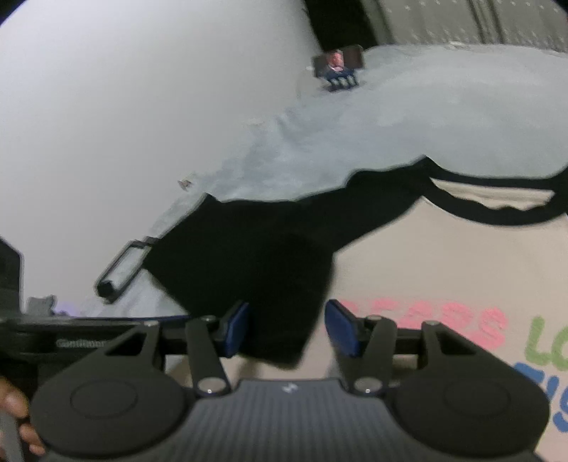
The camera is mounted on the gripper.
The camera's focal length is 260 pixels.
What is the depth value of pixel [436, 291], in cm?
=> 14.1 centimeters
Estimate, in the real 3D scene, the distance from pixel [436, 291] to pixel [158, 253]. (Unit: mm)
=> 268 millimeters
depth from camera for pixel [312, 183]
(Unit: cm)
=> 29.6 centimeters
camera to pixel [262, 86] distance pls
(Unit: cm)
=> 136.6 centimeters
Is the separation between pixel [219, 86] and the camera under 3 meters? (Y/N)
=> Y
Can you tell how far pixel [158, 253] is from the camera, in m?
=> 0.271 meters
